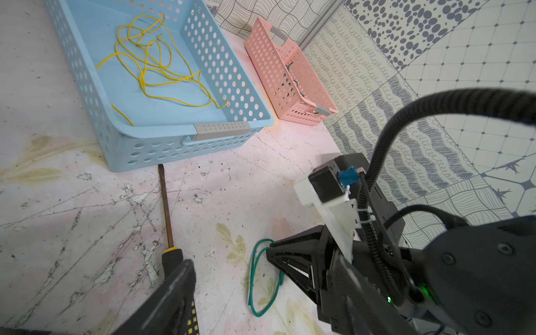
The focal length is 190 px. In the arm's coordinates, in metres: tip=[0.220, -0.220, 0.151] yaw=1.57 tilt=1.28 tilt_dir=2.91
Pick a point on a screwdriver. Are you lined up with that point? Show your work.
Screwdriver: at (172, 256)
Going straight down, the gripper lands at: (175, 304)
Error right in the picture: about -0.020 m
Error up in the picture: about 0.032 m
Picture right, in the arm's axes = (cos(yaw), sin(yaw)) = (cos(1.57), sin(1.57)) = (0.001, 1.000)
Picture up, in the arm's axes = (-sin(yaw), cos(yaw)) = (-1.000, 0.001)
Move = error right * picture right + error up * picture up = -0.020 * (0.001, 1.000) + 0.032 * (-1.000, 0.001) = (-0.032, -0.020) m
Goal = tip + move = (0.220, -0.220) + (-0.032, -0.020) = (0.188, -0.240) m
Length of the move = sqrt((-0.032)^2 + (-0.020)^2) = 0.038 m
Lined up (within 0.02 m)? 0.038 >= 0.02, so no
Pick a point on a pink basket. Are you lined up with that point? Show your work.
Pink basket: at (300, 99)
Going straight down, the gripper lands at: (175, 304)
Error right in the picture: about 0.144 m
Error up in the picture: about 0.367 m
Picture right, in the arm's axes = (cos(yaw), sin(yaw)) = (cos(1.57), sin(1.57)) = (0.001, 1.000)
Picture up, in the arm's axes = (-sin(yaw), cos(yaw)) = (-1.000, 0.001)
Move = error right * picture right + error up * picture up = 0.144 * (0.001, 1.000) + 0.367 * (-1.000, 0.001) = (-0.367, 0.144) m
Goal = tip + move = (0.220, -0.220) + (-0.367, 0.144) = (-0.147, -0.076) m
Length of the move = sqrt((-0.367)^2 + 0.144^2) = 0.394 m
Lined up (within 0.02 m)? 0.394 >= 0.02, so no
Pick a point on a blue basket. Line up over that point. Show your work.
Blue basket: at (176, 131)
Going straight down, the gripper lands at: (175, 304)
Error right in the picture: about -0.061 m
Error up in the picture: about 0.107 m
Picture right, in the arm's axes = (cos(yaw), sin(yaw)) = (cos(1.57), sin(1.57)) = (0.001, 1.000)
Picture up, in the arm's axes = (-sin(yaw), cos(yaw)) = (-1.000, 0.001)
Move = error right * picture right + error up * picture up = -0.061 * (0.001, 1.000) + 0.107 * (-1.000, 0.001) = (-0.107, -0.061) m
Goal = tip + move = (0.220, -0.220) + (-0.107, -0.061) = (0.113, -0.281) m
Length of the move = sqrt((-0.107)^2 + (-0.061)^2) = 0.123 m
Lined up before moving (within 0.02 m)? 0.123 >= 0.02, so no
